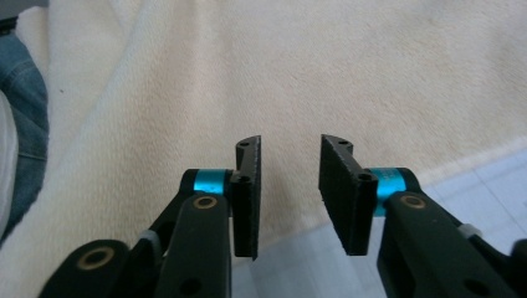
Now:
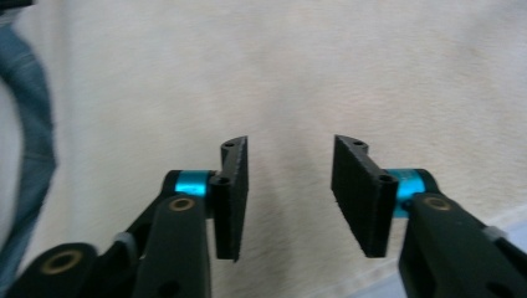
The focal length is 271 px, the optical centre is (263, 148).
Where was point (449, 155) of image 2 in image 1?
[411, 126]
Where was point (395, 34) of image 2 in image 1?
[362, 16]
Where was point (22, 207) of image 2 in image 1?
[20, 204]
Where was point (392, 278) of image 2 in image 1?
hidden
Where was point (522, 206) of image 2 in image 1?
[481, 170]
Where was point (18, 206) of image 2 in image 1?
[15, 203]
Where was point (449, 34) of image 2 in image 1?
[415, 13]
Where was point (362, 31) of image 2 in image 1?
[330, 16]
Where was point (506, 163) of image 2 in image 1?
[467, 130]
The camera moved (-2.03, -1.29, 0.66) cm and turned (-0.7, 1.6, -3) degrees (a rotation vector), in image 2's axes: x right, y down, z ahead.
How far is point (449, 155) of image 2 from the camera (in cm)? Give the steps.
Match in image 1: (411, 126)
Lens distortion: small
With the camera's turn undone = (411, 126) rotated by (0.7, -1.6, 3) degrees = (402, 130)
Shift in x = 402 - 449 = -47 px
Pixels from centre = 402 - 263 = 139 px
Depth = (focal length · move right - pixels from centre · move ahead) / shift = (271 · (-2.03) - 139 · 0.66) / (-47) = (-550.13 - 91.74) / (-47) = -641.87 / (-47) = 13.7 cm
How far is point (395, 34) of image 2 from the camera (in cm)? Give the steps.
Match in image 1: (362, 16)
Lens distortion: small
With the camera's turn undone = (362, 16) rotated by (0.7, -1.6, 3) degrees = (361, 18)
Shift in x = 361 - 395 = -34 px
Pixels from centre = 361 - 263 = 98 px
Depth = (focal length · move right - pixels from centre · move ahead) / shift = (271 · (-2.03) - 98 · 0.66) / (-34) = (-550.13 - 64.68) / (-34) = -614.81 / (-34) = 18.1 cm
